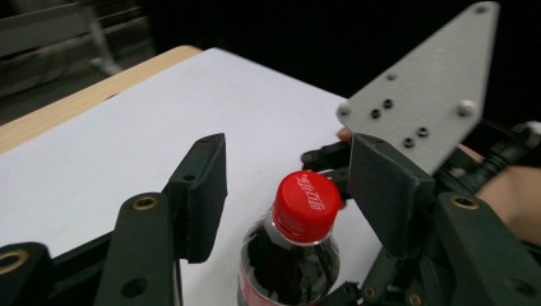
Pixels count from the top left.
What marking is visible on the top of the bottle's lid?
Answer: Pale lettering
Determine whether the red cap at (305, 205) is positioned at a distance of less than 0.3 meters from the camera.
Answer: yes
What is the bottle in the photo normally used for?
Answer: Holding a beverage
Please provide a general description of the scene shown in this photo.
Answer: A bottle of dark liquid stands between the two black fingers of a gripper. Behind it is a white surface with a light wooden edge, and a grey metal plate with several holes or fasteners appears at the upper right. The background is mostly dark.
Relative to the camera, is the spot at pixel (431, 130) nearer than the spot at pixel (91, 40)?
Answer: yes
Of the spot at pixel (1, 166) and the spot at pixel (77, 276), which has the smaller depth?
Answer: spot at pixel (77, 276)
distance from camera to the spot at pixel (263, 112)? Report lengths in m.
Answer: 0.486
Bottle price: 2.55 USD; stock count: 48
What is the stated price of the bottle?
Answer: 2.55 USD
